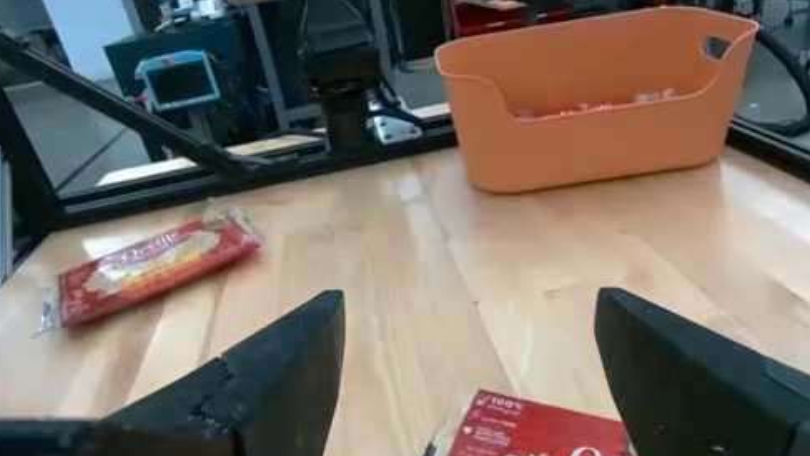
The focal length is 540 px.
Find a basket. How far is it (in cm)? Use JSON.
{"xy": [586, 65], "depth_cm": 59.3}
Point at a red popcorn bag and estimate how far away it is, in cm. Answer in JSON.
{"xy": [120, 280], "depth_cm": 43.6}
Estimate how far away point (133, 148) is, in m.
3.455
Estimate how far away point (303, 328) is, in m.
0.084
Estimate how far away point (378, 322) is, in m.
0.365
